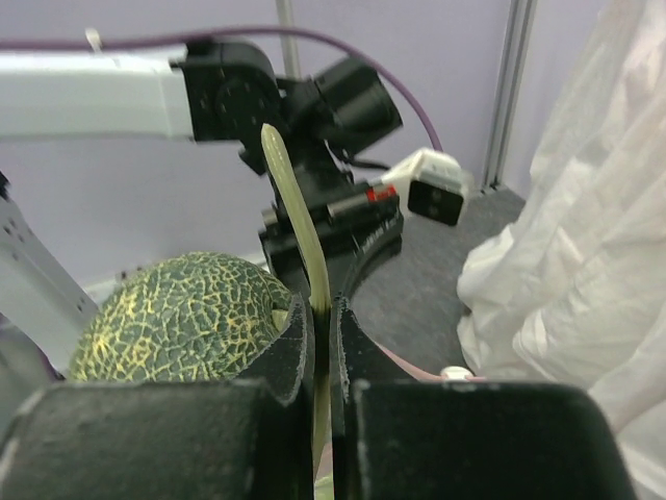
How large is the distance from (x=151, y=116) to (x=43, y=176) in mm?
471

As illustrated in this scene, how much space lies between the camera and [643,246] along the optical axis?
0.231 metres

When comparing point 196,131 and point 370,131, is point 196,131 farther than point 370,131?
No

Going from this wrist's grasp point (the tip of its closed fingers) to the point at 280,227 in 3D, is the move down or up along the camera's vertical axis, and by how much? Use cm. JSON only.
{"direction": "up", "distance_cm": 3.7}

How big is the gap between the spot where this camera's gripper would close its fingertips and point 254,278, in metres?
0.043

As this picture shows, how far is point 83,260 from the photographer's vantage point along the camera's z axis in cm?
73.9

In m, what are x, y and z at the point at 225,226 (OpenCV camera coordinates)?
(-0.205, -0.047, 0.789)

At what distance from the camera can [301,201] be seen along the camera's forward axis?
4.79 inches

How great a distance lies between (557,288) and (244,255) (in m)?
0.617

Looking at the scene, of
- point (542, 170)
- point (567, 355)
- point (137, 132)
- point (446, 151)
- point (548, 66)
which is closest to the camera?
point (137, 132)

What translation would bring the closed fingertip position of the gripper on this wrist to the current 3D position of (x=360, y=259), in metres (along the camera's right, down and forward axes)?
(0.022, -0.015, 0.125)

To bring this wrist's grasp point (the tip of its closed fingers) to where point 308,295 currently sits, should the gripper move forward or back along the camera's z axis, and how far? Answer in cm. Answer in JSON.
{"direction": "forward", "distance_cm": 12.0}

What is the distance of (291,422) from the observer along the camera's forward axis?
1.85 inches

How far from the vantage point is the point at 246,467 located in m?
0.031

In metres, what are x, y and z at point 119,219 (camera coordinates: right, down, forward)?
(-0.373, -0.056, 0.711)

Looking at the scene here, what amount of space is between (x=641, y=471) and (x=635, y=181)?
179 mm

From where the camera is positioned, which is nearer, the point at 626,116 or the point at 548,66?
the point at 626,116

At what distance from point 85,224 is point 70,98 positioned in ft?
1.628

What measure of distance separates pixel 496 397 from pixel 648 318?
10.86 inches

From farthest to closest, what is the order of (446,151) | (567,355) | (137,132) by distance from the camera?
(446,151)
(567,355)
(137,132)

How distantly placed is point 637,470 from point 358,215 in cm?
23.5

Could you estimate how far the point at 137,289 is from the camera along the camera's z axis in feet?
0.544

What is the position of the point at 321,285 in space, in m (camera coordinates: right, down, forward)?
(-0.003, 0.011, 0.129)

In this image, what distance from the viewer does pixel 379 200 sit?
27.6cm

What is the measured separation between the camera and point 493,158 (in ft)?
2.878

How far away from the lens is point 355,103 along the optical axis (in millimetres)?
311
